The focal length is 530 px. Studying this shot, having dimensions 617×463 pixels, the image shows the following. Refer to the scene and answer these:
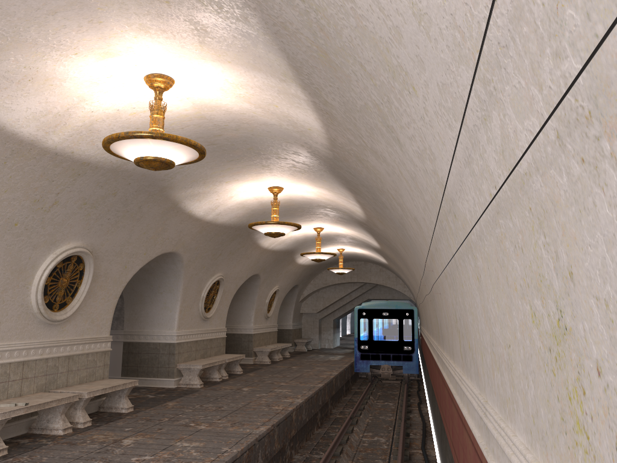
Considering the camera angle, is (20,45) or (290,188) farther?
(290,188)

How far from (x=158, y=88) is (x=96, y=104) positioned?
0.86 m

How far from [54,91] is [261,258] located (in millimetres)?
10722

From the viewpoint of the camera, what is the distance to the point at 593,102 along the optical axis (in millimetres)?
739

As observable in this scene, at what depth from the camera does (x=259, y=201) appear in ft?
36.4

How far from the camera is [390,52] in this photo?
7.02 ft

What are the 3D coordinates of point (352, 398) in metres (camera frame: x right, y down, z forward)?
(1.43, 5.38, 17.25)

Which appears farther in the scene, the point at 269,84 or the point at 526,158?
the point at 269,84

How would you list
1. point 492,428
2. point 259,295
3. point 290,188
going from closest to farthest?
point 492,428 < point 290,188 < point 259,295

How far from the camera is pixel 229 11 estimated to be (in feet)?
12.2

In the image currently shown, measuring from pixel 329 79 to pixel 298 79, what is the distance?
67 centimetres

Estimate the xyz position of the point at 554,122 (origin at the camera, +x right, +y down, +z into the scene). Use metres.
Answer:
(0.42, -0.19, 0.91)

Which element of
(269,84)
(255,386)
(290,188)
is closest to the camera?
(269,84)

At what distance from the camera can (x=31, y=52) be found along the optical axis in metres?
4.70

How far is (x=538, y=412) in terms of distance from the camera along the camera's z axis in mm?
1491

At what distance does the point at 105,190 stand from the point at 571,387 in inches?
289

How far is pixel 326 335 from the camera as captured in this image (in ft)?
86.3

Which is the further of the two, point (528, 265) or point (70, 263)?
point (70, 263)

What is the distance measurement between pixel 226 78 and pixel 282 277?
573 inches

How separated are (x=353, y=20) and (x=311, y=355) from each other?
19783 millimetres

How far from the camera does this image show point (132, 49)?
16.0ft

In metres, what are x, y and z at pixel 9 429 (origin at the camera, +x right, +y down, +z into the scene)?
(-3.92, 2.60, 7.02)

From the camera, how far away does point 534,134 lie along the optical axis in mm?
1028
